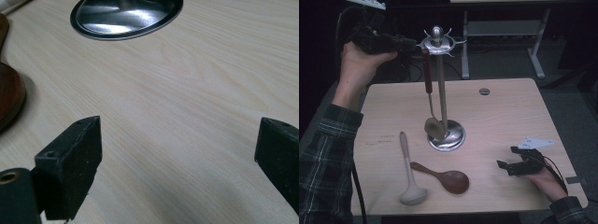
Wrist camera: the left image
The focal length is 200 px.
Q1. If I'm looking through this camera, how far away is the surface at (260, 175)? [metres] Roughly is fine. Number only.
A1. 0.12

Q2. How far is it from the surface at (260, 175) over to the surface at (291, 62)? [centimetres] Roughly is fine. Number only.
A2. 11

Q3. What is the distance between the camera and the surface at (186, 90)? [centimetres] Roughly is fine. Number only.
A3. 17

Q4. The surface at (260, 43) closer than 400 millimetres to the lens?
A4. Yes

